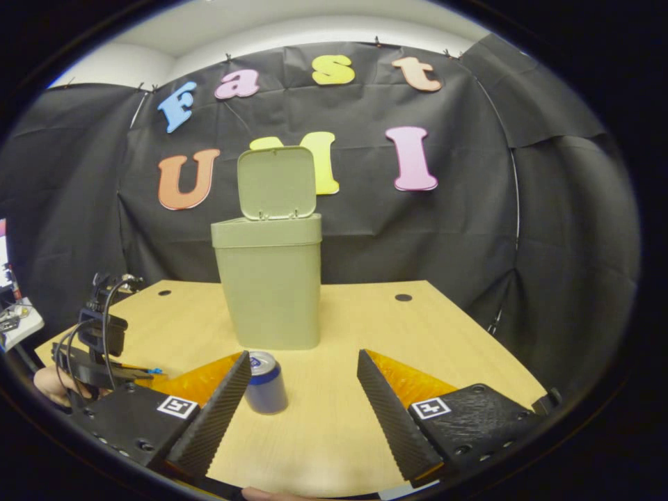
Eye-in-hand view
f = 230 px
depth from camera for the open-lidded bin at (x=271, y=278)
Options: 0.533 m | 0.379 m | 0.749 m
0.379 m
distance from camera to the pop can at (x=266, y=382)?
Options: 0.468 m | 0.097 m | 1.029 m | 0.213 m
0.213 m
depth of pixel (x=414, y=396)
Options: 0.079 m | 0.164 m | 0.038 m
0.079 m
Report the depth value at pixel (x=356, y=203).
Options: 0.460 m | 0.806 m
0.806 m
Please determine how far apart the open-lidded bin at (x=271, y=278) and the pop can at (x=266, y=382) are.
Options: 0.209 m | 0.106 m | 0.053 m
0.209 m
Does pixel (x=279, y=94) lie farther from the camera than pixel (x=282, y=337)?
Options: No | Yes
Yes
